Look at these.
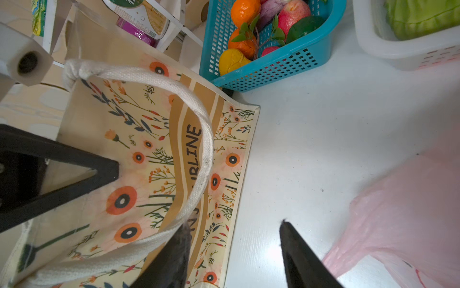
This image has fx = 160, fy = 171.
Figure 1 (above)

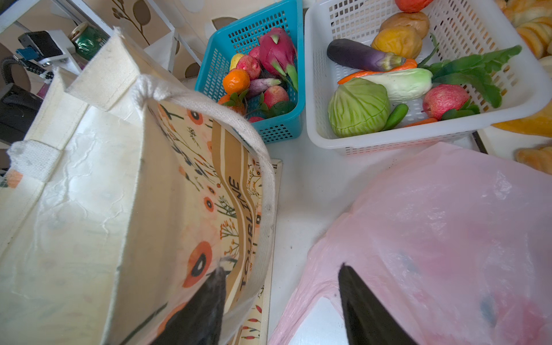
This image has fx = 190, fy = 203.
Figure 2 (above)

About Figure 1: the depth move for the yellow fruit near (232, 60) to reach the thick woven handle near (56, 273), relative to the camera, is closer
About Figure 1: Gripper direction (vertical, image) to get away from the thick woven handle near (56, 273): up.
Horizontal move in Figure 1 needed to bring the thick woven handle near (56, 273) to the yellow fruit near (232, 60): right.
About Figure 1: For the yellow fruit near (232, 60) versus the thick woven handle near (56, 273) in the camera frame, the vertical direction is up.
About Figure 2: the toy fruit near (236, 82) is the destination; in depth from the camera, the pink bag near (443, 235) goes farther
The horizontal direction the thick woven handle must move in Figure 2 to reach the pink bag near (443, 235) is right.
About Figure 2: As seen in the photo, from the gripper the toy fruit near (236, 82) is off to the left.
